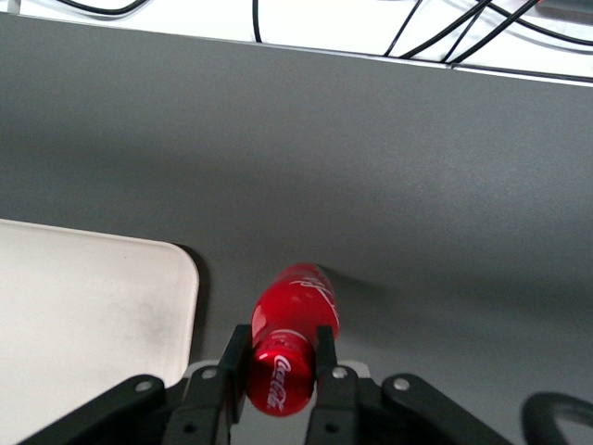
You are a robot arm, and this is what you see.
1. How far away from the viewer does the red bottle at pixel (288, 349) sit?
~13.4 cm
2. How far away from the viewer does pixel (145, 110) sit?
~31.9 cm
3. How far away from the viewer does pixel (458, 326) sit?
~30.9 cm
